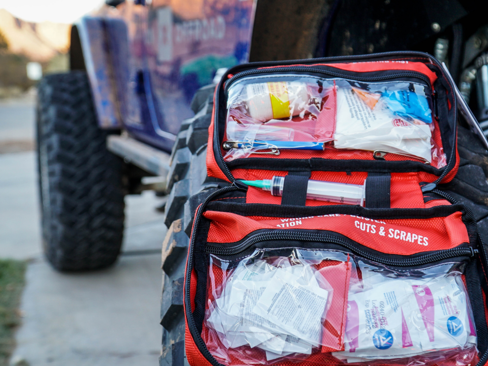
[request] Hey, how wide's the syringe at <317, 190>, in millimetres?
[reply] 17 millimetres
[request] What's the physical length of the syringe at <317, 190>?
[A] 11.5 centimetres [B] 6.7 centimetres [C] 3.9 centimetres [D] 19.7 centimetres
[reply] [A] 11.5 centimetres
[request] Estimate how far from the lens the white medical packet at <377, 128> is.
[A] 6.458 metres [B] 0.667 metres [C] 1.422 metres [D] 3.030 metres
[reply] [B] 0.667 metres
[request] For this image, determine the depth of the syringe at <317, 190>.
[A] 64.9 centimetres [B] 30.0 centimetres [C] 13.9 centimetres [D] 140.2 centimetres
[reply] [A] 64.9 centimetres
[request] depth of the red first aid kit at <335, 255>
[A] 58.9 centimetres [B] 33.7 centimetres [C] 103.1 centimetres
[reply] [A] 58.9 centimetres
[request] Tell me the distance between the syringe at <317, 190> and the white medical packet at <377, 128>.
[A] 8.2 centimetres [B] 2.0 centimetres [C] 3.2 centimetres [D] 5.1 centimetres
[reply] [A] 8.2 centimetres
